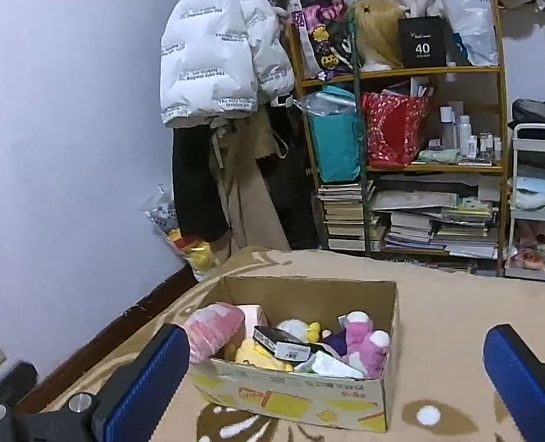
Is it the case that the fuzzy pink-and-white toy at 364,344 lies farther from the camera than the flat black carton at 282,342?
nope
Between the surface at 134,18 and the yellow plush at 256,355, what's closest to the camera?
That would be the yellow plush at 256,355.
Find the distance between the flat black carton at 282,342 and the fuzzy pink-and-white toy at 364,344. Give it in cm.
Just about 9.8 cm.
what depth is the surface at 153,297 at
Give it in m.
It's 1.420 m away.
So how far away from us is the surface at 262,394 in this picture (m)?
0.349 m or so.
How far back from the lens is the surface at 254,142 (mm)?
1259 mm from the camera.
